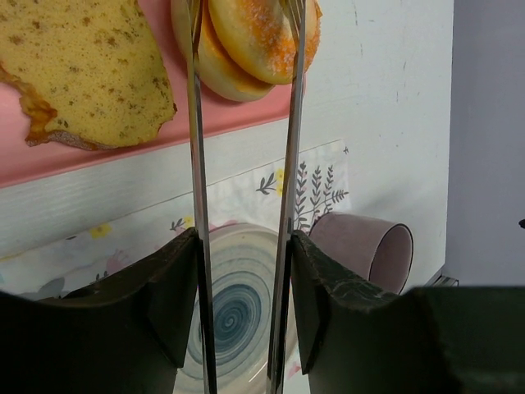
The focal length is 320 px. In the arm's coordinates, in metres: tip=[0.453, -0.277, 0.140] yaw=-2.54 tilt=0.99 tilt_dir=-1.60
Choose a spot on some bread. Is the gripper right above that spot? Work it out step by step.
Bread: pixel (83, 61)
Going straight down, the gripper lands at: (144, 205)
Offset right in the picture ~ -0.042 m
Offset up in the picture ~ 0.088 m
Picture right, in the arm's axes = (cos(yaw), sin(yaw)) = (cos(-2.54), sin(-2.54)) = (-0.824, -0.566)
Picture up, in the arm's axes = (-sin(yaw), cos(yaw)) = (0.566, -0.824)
Move = offset right * picture right + offset up * picture up = -0.042 * (-0.824, -0.566) + 0.088 * (0.566, -0.824) = (0.084, -0.049) m
Goal = tip + move = (0.453, -0.277) + (0.084, -0.049) = (0.537, -0.326) m
Distance to move = sqrt(0.084**2 + (-0.049)**2) = 0.097 m
Lined up (within 0.02 m)? 0.097 >= 0.02, so no
